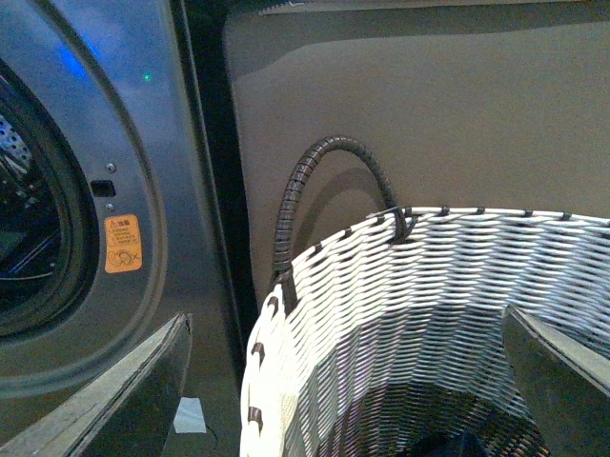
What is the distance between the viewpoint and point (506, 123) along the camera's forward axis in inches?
12.33

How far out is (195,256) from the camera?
35.4 centimetres

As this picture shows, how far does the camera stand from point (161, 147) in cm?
30.1

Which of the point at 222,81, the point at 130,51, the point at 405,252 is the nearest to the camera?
the point at 130,51

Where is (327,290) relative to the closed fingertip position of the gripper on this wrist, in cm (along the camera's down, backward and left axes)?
(2.5, -21.1, -1.0)

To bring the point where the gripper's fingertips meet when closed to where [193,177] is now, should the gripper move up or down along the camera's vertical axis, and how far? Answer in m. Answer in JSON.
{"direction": "up", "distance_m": 0.069}

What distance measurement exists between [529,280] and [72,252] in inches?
17.74

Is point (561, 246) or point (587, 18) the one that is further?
point (561, 246)

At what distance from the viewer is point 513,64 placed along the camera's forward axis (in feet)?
0.956

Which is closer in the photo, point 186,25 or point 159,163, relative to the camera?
point 186,25

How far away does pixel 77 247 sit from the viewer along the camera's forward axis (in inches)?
14.07

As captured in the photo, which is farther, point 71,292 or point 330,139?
point 71,292

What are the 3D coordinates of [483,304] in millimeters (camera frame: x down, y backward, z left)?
(75, -395, -186)

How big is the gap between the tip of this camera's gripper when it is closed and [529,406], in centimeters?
5.1

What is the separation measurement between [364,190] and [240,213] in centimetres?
11.8

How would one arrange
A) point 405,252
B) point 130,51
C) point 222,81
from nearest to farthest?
point 130,51
point 222,81
point 405,252

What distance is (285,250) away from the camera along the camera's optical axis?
0.247 meters

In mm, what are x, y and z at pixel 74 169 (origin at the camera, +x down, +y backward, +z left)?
(-54, -322, 197)

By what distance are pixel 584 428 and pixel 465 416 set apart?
1.537 ft

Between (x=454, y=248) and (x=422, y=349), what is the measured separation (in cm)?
13.9

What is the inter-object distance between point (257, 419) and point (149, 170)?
0.704 feet

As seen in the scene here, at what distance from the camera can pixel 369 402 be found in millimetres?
470

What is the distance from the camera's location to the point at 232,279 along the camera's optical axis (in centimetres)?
38.2

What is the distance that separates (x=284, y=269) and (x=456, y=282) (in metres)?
0.213

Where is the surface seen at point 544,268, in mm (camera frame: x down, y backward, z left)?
(34, -370, -235)

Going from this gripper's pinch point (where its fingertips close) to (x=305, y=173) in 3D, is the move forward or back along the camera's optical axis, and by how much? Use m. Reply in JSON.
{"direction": "forward", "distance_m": 0.153}

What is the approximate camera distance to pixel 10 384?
0.457m
